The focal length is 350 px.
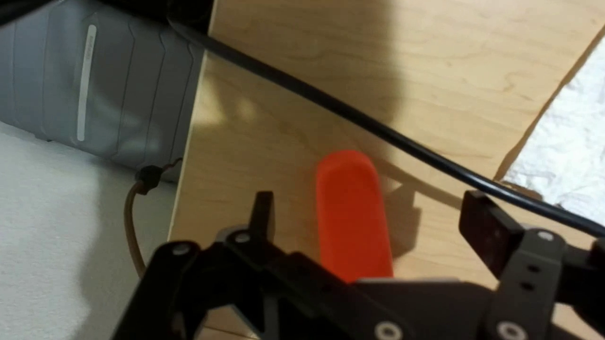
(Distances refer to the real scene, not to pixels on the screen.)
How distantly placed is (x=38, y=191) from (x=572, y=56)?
3.004 ft

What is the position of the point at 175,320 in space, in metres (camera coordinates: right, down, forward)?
(-0.030, 0.035, 0.081)

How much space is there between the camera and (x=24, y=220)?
0.692 metres

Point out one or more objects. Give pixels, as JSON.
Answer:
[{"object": "black cable", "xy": [378, 132]}]

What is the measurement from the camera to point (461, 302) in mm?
89

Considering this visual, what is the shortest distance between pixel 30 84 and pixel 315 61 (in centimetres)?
80.8

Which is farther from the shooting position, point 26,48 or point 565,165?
point 26,48

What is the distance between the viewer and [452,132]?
7.23 inches

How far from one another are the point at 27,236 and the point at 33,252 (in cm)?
3.9

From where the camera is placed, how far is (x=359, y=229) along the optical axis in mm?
180

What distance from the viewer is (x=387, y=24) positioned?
16.3 cm

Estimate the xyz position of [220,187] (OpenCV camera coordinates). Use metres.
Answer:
(-0.048, 0.009, 0.198)

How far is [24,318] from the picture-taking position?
573mm

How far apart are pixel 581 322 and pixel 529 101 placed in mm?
166

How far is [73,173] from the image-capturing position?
809 mm

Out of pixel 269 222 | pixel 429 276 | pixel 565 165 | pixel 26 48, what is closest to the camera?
pixel 269 222

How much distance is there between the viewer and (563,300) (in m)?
0.116

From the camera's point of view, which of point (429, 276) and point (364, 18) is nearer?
point (364, 18)
